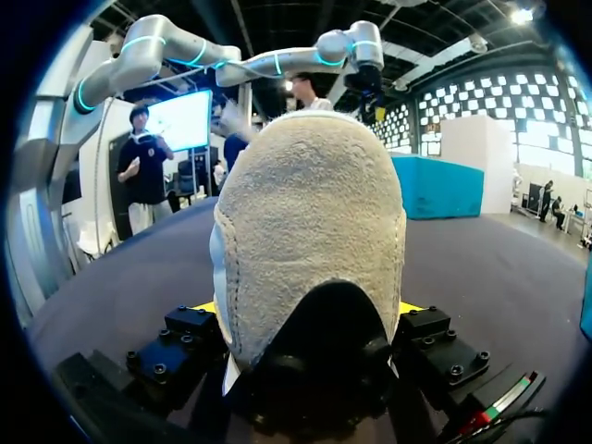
The nearer to the camera, of the spot at pixel 190,148 and the spot at pixel 449,302, is the spot at pixel 449,302.
The estimated depth of the spot at pixel 364,76 from the camera is 41.8cm.
Measured point to point, the spot at pixel 213,193 and the spot at pixel 364,76 are 494.2cm apart.
From the lens, the spot at pixel 173,242 is about 28.2cm away.
The camera's distance to the spot at pixel 370,263 comes out to 6.0cm.
From the lens, the spot at pixel 213,193 is about 457.3cm away.
